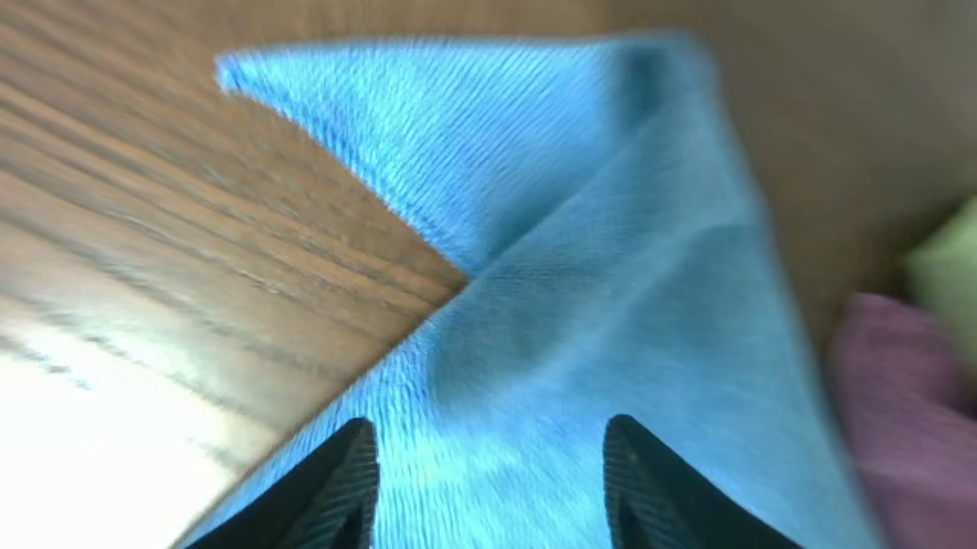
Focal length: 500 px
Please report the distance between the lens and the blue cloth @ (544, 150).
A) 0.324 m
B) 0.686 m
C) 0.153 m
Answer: C)
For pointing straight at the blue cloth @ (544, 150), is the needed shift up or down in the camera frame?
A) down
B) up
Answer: B)
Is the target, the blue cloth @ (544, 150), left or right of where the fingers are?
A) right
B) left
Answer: A)
